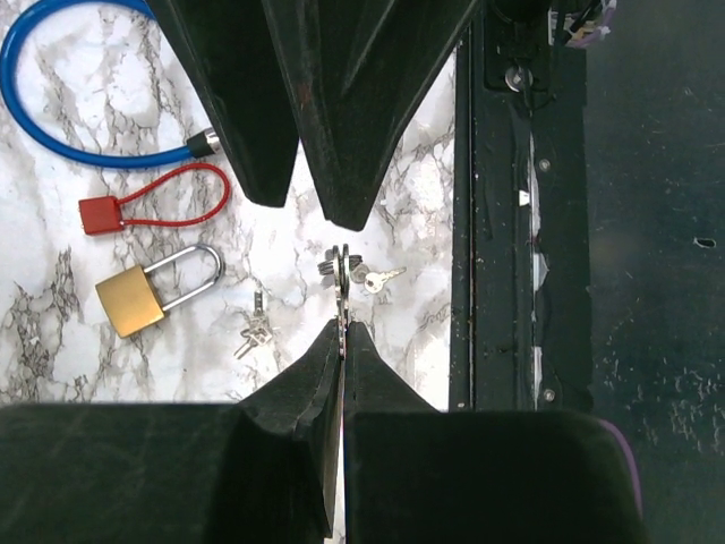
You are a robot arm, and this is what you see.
> Tell me how far into the scene the spot at x=549, y=117 sits, measured from the camera. Report lengths in centimetres. No need to be exact.
approximately 48 centimetres
> Less than 20 centimetres between the lens and the spot at x=327, y=239?
no
> Give me the range from the camera to the spot at x=704, y=99. Report lengths in centimetres. No need to be exact.
approximately 49 centimetres
> Camera-to-spot at x=634, y=220 range? Report lengths in centimetres. No need to be exact.
approximately 48 centimetres
> How far away does the spot at x=343, y=200 sit from the point where this was shot? Report lengths in centimetres. No need to be exact.
approximately 11 centimetres
> Is distance camera to the spot at x=425, y=368 smaller than 20 centimetres?
no
> How far into the scene is the spot at x=665, y=473, counting from the camera? Report lengths in centimetres. No need to be exact.
approximately 45 centimetres
